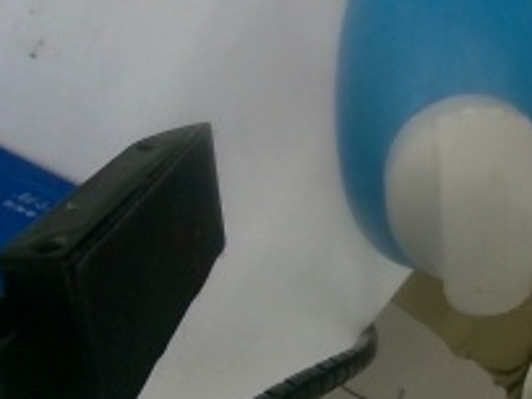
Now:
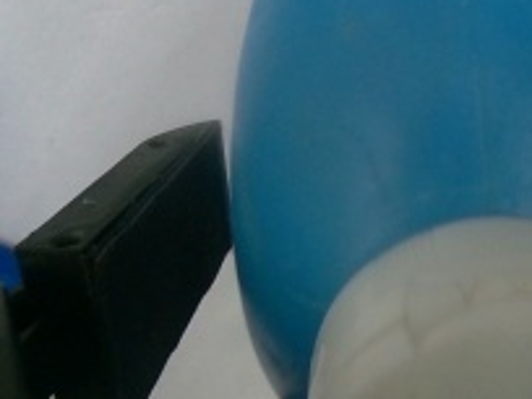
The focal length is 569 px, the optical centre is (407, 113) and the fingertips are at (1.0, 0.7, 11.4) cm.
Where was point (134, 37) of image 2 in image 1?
[210, 31]
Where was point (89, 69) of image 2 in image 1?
[174, 55]
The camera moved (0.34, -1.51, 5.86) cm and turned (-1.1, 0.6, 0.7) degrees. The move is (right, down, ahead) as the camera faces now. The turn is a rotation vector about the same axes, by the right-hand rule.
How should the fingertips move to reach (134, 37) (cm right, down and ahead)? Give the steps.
Match in image 1: (210, 31)
Lens distortion: small
Corrected for the turn = (210, 31) rotated by (1.1, -0.6, -0.7) degrees = (202, 22)
Shift in x = 202 - 134 = 68 px
Pixels from centre = 202 - 407 = -205 px
Depth = (focal length * move right - pixels from centre * move ahead) / shift = (569 * 0.34 - (-205) * 5.86) / 68 = (193.46 - (-1201.3)) / 68 = 1394.76 / 68 = 20.5 cm
Right of the camera = (x - centre x) * depth / focal length = (134 - 407) * 20.5 / 569 = -9.8 cm
Down from the camera = (y - centre y) * depth / focal length = (37 - 113) * 20.5 / 569 = -2.7 cm
From the fingertips = (right, down, depth) - fingertips = (-9.8, -2.7, 20.5) - (1.0, 0.7, 11.4) = (-10.8, -3.4, 9.1) cm
Between the fingers? no
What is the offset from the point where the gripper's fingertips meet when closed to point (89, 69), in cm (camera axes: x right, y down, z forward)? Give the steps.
Match in image 1: (174, 55)
Lens distortion: small
Corrected for the turn = (174, 55) rotated by (1.1, -0.6, -0.7) degrees = (166, 47)
Shift in x = 166 - 89 = 77 px
Pixels from centre = 166 - 407 = -241 px
Depth = (focal length * move right - pixels from centre * move ahead) / shift = (569 * 0.34 - (-241) * 5.86) / 77 = (193.46 - (-1412.26)) / 77 = 1605.72 / 77 = 20.9 cm
Right of the camera = (x - centre x) * depth / focal length = (89 - 407) * 20.9 / 569 = -11.7 cm
Down from the camera = (y - centre y) * depth / focal length = (69 - 113) * 20.9 / 569 = -1.6 cm
From the fingertips = (right, down, depth) - fingertips = (-11.7, -1.6, 20.9) - (1.0, 0.7, 11.4) = (-12.7, -2.3, 9.5) cm
Between the fingers? no
